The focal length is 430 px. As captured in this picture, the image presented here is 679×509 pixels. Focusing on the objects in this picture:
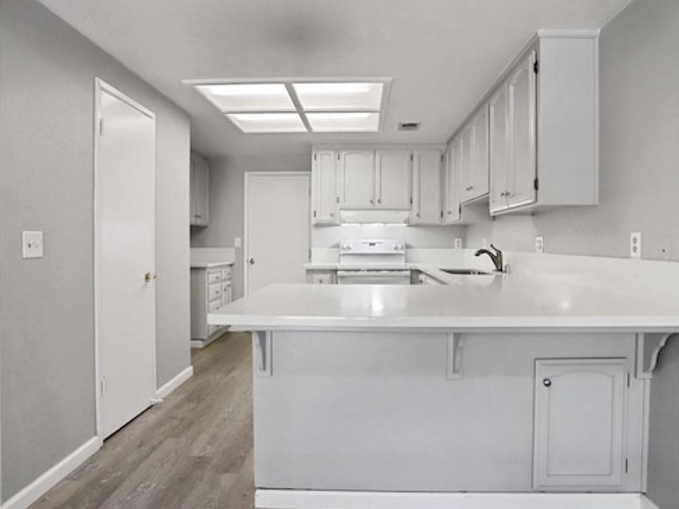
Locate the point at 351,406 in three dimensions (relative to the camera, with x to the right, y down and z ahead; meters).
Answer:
(0.05, 0.66, 1.88)

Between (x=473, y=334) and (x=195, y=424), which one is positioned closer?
(x=473, y=334)

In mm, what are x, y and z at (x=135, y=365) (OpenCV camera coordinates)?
(-1349, 732, 2880)

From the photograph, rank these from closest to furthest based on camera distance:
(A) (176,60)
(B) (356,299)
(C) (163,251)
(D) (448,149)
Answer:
(B) (356,299) → (A) (176,60) → (C) (163,251) → (D) (448,149)

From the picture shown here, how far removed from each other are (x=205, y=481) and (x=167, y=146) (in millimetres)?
2409

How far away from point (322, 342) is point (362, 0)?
5.03ft

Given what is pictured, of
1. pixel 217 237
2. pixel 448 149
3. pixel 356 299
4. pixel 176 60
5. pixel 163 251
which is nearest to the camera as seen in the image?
pixel 356 299

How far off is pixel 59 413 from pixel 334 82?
7.69ft

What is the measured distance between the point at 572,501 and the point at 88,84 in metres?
3.16

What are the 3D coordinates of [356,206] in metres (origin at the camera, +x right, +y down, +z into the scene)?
(0.20, -0.54, 4.82)

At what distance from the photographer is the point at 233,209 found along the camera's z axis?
560cm

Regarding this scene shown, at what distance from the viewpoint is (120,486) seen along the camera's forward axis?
2.10 meters

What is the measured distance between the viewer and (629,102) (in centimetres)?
192

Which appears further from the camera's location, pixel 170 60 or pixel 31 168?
pixel 170 60

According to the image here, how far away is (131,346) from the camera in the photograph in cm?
282

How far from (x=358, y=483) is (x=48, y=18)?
2594mm

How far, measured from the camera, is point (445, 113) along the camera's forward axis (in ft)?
11.8

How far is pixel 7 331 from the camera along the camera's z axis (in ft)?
6.05

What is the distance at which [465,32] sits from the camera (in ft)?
7.22

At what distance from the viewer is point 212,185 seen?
5.58m

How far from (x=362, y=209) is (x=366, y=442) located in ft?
10.7

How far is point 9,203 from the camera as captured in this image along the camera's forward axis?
6.06ft

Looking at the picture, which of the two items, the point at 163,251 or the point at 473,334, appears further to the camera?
the point at 163,251
